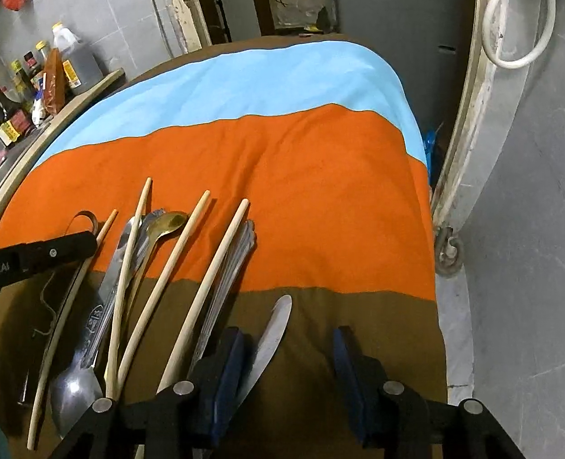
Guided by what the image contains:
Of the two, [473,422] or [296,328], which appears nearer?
[473,422]

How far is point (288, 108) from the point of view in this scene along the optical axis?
0.222 meters

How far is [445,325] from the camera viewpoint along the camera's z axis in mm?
744

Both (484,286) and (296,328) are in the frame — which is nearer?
(296,328)

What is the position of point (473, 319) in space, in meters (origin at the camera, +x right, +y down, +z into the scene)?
(0.637, 0.278, 0.730)

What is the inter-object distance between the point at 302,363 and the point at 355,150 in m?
0.141

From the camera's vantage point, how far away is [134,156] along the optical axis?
0.745ft

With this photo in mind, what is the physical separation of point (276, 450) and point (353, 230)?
0.374 ft

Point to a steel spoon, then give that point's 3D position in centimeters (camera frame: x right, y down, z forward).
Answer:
[75,386], at (-11.1, 7.8, 9.9)

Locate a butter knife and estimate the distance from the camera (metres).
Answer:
[270, 340], 0.113 metres

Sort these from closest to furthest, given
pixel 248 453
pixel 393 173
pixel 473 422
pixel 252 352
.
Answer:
1. pixel 473 422
2. pixel 248 453
3. pixel 252 352
4. pixel 393 173

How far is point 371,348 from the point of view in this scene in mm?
108

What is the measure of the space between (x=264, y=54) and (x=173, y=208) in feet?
0.760

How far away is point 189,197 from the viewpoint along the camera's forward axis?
18.2 centimetres

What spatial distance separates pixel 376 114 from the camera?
0.210 m

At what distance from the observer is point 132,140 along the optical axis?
24.9cm

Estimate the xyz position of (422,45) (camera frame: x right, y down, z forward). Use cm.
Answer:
(48.7, -68.0, 74.0)

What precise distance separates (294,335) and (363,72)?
24.9cm

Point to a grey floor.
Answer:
(554, 232)

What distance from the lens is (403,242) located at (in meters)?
0.144
